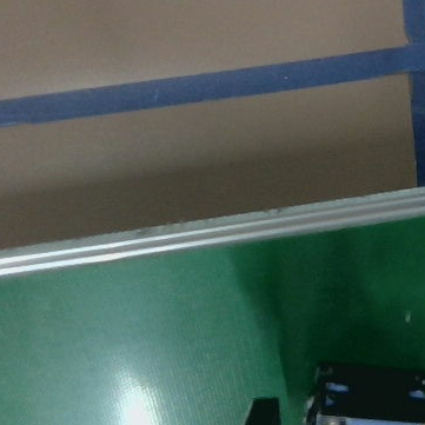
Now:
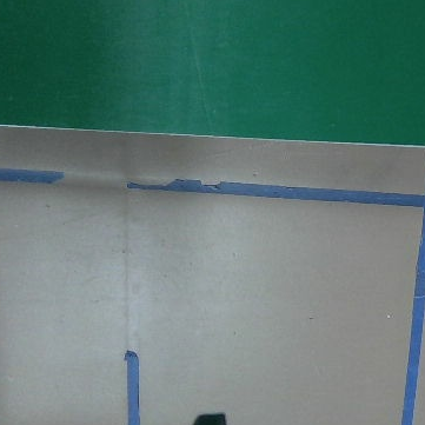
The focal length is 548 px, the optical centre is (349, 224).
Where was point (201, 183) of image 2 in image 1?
out of view
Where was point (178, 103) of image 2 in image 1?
out of view
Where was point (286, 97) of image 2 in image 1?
out of view
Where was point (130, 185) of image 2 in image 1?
out of view
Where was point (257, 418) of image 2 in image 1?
out of view
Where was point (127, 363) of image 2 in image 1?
out of view
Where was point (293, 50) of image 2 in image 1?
out of view
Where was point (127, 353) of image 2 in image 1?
out of view
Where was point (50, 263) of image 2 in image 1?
out of view
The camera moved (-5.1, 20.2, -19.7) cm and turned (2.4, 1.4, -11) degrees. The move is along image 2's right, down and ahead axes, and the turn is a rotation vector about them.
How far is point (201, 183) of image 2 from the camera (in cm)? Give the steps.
In image 1: out of view, so can't triangulate
Estimated depth ≈ 44.9 cm
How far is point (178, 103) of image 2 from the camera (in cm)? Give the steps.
In image 1: out of view, so can't triangulate
Estimated depth ≈ 36.7 cm
